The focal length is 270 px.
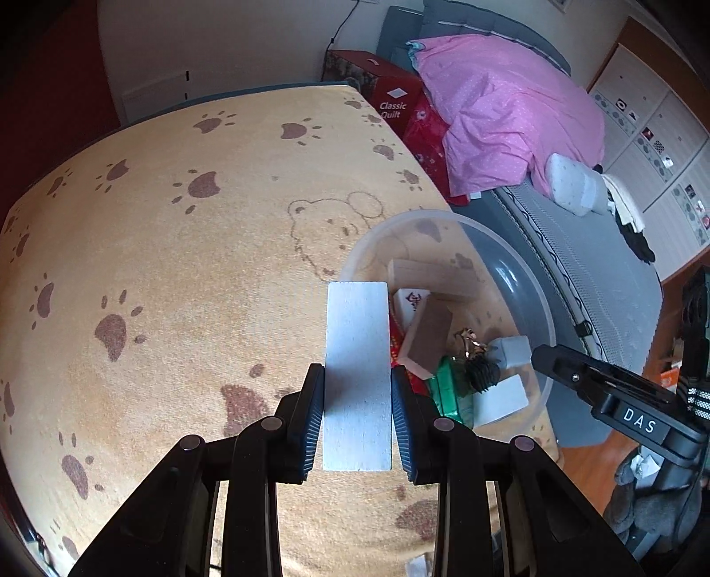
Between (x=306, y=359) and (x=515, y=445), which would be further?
(x=306, y=359)

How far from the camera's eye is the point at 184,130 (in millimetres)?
278

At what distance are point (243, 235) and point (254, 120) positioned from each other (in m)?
0.211

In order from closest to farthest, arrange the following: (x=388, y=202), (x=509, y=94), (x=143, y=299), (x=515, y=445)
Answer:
(x=515, y=445), (x=143, y=299), (x=388, y=202), (x=509, y=94)

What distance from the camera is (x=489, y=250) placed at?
0.899ft

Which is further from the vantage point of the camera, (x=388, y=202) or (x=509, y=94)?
(x=509, y=94)

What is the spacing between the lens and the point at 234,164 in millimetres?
266

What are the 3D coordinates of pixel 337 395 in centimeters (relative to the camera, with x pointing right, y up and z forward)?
(-0.8, -4.1, 11.4)

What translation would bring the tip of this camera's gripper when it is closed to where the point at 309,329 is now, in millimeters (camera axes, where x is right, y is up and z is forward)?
(-36, 12, 86)

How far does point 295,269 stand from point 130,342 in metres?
0.167

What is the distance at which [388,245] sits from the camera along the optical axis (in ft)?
0.863

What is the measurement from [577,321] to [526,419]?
898mm

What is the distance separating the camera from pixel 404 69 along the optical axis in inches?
39.72

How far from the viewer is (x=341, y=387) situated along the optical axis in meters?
0.115

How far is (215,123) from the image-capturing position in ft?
0.957

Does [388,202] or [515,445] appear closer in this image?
[515,445]

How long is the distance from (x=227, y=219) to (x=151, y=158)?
0.597 ft

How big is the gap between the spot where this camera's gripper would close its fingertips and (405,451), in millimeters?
56

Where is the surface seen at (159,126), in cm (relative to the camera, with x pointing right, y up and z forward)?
(-30.4, 27.1, 27.5)

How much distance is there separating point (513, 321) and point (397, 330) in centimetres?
15.4

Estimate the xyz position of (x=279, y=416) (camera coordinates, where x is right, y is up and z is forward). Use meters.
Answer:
(-0.027, -0.041, 0.088)

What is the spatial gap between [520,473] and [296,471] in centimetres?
6.3

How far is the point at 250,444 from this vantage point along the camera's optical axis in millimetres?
68

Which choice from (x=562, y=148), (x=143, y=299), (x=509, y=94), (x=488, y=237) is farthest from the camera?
(x=562, y=148)

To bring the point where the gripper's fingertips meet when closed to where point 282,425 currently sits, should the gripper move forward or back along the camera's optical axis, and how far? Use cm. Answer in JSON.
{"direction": "back", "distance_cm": 5.3}

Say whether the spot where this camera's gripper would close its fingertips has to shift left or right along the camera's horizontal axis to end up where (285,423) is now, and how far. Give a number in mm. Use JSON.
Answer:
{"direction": "left", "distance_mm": 23}

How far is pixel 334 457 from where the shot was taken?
0.340 feet
